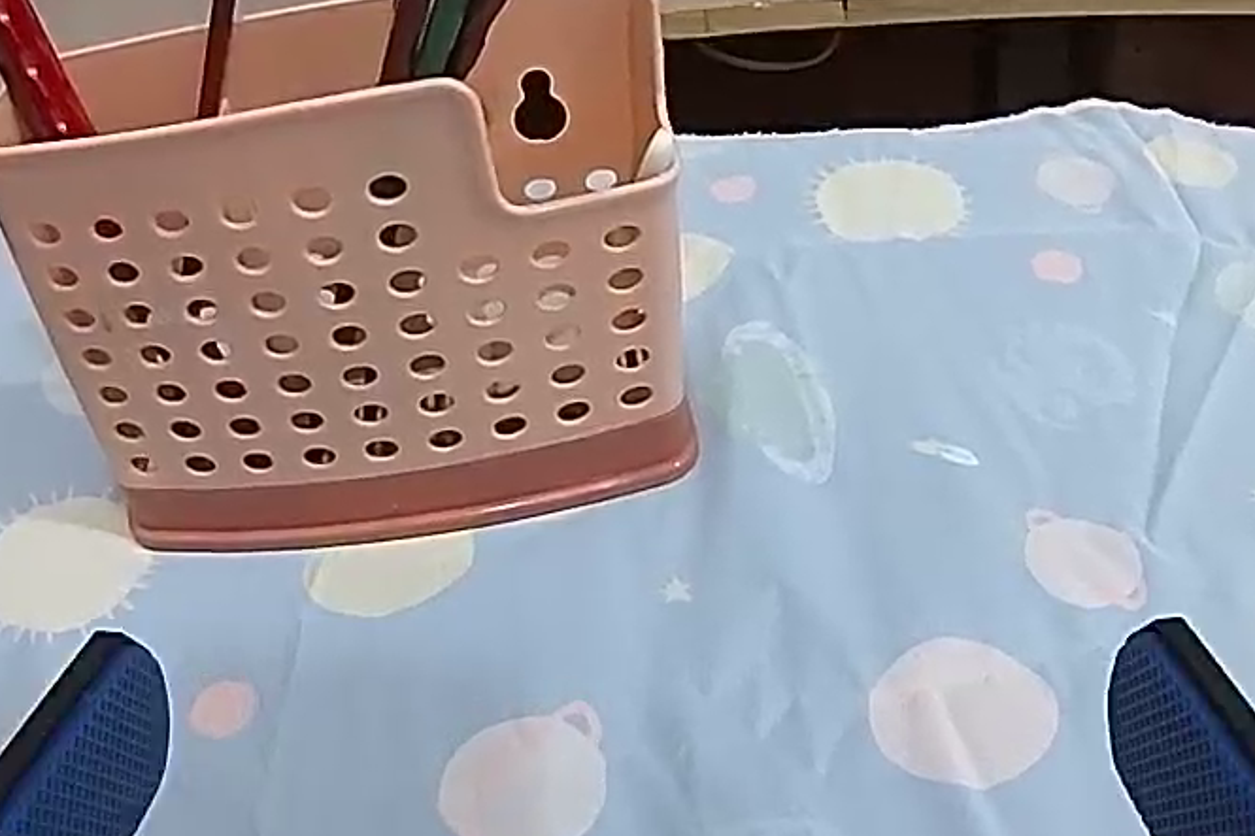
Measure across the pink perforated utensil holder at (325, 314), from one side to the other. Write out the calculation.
True span: about 16.0 cm
Opposite edges: (299, 8), (384, 537)
Apparent span = sqrt((384 - 299)^2 + (537 - 8)^2) = 536 px
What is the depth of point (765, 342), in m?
0.403
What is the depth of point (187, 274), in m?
0.292
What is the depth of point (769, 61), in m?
0.665
